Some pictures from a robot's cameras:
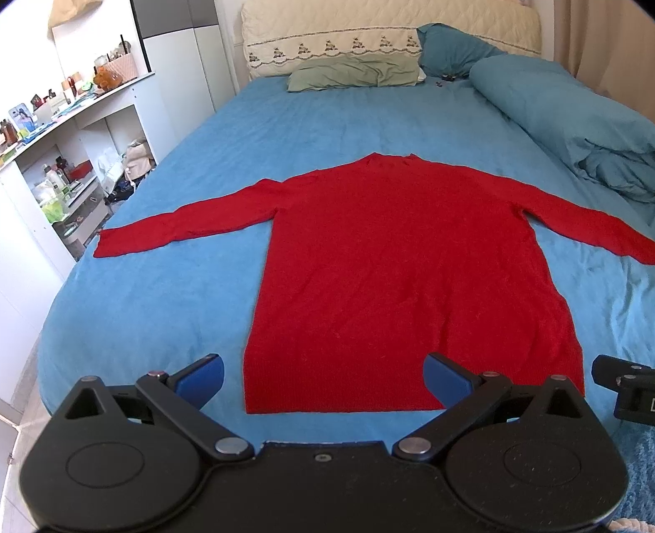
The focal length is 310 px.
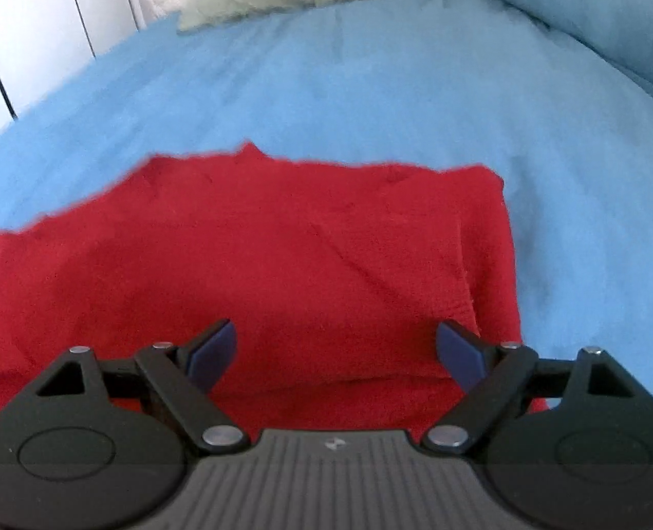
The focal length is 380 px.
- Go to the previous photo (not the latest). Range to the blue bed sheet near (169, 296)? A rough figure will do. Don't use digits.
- Forty-three centimetres
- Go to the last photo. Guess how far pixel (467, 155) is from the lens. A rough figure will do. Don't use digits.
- Twenty-five centimetres
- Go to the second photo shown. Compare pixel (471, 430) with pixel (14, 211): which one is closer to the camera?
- Pixel (471, 430)
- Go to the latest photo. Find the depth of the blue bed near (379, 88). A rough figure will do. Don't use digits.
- Thirty-six centimetres
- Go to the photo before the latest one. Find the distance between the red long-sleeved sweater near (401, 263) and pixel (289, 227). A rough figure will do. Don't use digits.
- Twenty centimetres
